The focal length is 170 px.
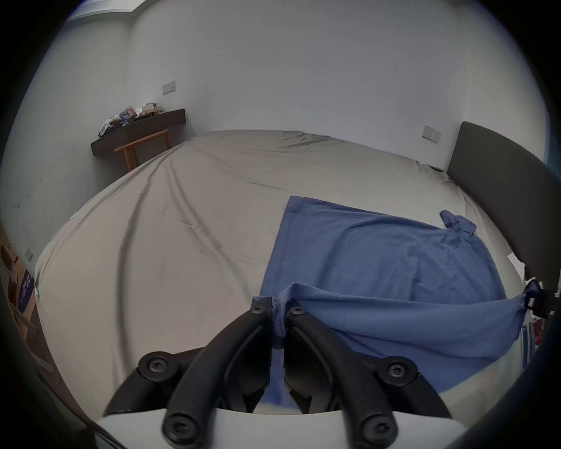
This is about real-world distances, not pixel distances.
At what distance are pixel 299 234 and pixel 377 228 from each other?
17.2 cm

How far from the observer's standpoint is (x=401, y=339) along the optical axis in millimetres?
136

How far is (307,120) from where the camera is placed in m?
1.006

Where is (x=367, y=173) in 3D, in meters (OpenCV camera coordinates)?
(0.330, -0.199, 0.561)

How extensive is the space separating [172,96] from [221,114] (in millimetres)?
602

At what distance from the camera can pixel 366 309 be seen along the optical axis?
0.165 m

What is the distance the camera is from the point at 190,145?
2.652 ft

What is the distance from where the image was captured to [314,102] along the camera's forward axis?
35.97 inches

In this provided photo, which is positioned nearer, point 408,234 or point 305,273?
point 305,273

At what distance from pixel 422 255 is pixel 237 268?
1.137 ft

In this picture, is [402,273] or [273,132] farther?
[273,132]

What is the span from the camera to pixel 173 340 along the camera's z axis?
0.142 metres

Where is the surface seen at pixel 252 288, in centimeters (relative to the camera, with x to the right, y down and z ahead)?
(-3.8, 8.5, 21.0)

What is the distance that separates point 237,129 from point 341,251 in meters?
1.268

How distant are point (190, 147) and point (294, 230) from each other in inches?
33.09

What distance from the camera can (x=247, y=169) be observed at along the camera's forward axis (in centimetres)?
50.8

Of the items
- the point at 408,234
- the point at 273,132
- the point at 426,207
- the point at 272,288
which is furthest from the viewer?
the point at 273,132

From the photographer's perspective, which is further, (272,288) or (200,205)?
(200,205)

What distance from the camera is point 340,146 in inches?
33.72

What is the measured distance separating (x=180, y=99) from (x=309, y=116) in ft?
3.774

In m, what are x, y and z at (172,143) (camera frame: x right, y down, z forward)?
(-1.071, -0.804, 1.291)

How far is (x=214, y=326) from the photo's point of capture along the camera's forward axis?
16.5 centimetres

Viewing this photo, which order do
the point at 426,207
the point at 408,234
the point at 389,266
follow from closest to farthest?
the point at 389,266 < the point at 408,234 < the point at 426,207
